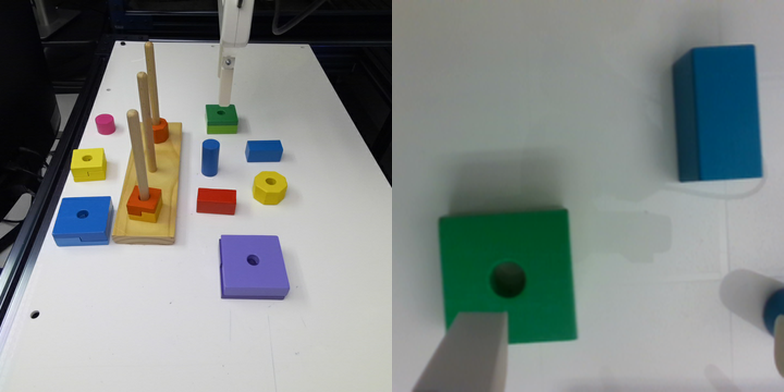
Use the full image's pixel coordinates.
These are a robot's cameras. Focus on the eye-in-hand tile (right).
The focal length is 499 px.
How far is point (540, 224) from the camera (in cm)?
22.6
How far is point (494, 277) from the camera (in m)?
0.234
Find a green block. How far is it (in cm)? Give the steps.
Pixel: (509, 275)
Endpoints: (443, 282), (570, 273)
Apparent size = √((570 - 443)² + (282 - 273)²) = 127 px
True size ≈ 5.8 cm
Distance from the camera = focal length · true size / apparent size = 499 · 5.8 / 127 = 22.8 cm
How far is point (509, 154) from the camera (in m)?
0.254
